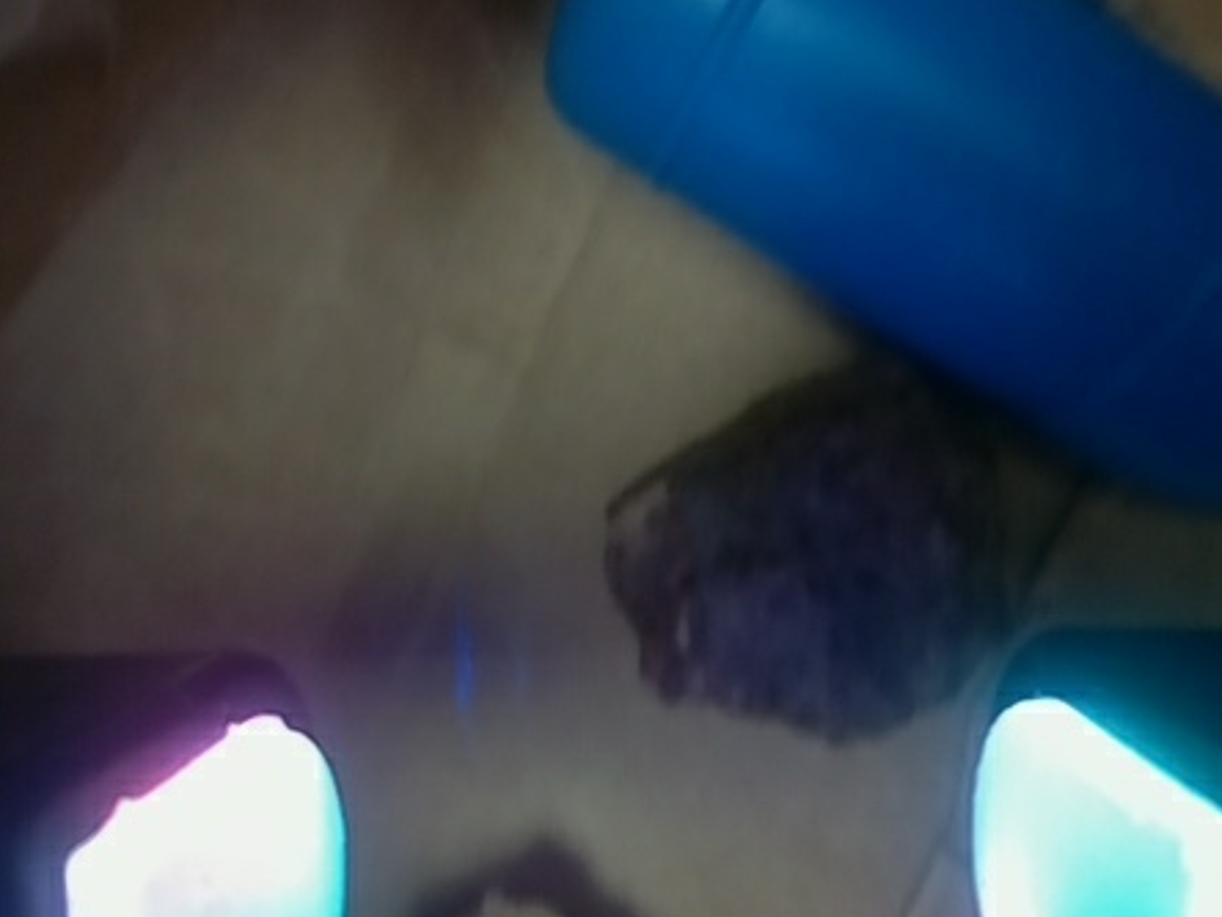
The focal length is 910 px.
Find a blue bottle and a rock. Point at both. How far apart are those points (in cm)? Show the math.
Blue bottle: pixel (1025, 191), depth ≈ 7.5 cm
Rock: pixel (821, 546), depth ≈ 8.2 cm
Difference in the image plane ≈ 3.5 cm
Depth difference = 8.2 - 7.5 = 0.7 cm
Total distance = √(difference in the image plane² + depth difference²) = √(3.5² + 0.7²) = 3.6 cm
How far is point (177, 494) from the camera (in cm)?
10.3
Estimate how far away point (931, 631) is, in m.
0.083
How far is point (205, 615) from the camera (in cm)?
10.3
